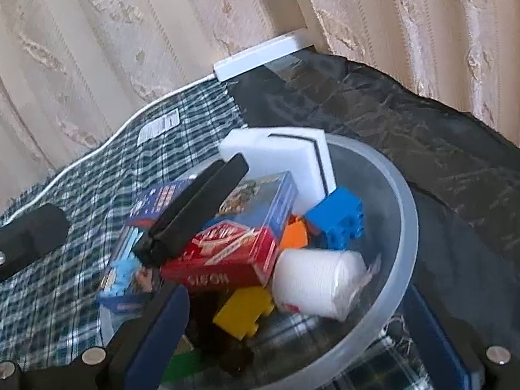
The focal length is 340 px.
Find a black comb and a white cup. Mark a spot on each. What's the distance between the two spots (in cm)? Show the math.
Black comb: at (197, 210), depth ~ 19.5 cm
White cup: at (319, 283), depth ~ 16.8 cm
Offset in the image plane ~ 7.9 cm
Depth offset = 19.5 - 16.8 = 2.7 cm
Straight-line distance = sqrt(offset in the image plane**2 + depth offset**2) = sqrt(7.9**2 + 2.7**2) = 8.3 cm
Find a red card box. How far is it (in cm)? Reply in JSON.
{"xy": [224, 261], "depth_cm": 16.1}
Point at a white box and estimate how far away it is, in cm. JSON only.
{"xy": [280, 159], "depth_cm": 22.2}
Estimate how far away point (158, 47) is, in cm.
52.9
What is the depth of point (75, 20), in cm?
42.8
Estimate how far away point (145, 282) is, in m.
0.18
